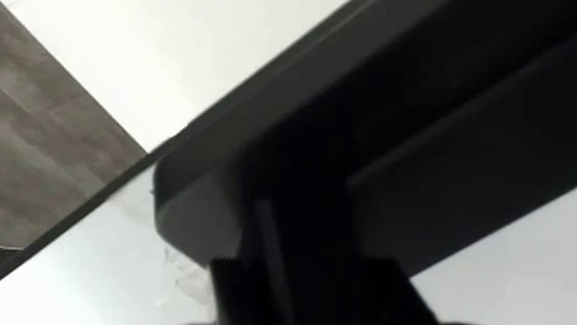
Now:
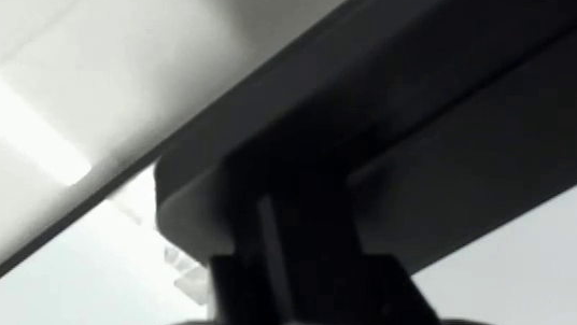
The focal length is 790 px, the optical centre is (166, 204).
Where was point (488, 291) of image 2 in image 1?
hidden
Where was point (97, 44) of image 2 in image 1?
out of view
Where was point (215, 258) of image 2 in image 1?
on the gripper
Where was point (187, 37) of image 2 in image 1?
out of view
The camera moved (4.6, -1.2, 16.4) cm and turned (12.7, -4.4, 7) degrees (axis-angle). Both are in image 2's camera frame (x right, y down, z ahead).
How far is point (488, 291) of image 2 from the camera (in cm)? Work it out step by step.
In image 1: hidden, so can't triangulate
Depth by eye ≈ 23.3 cm
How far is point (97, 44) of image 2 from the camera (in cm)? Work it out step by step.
In image 1: out of view, so can't triangulate
Depth by eye ≈ 16.7 cm
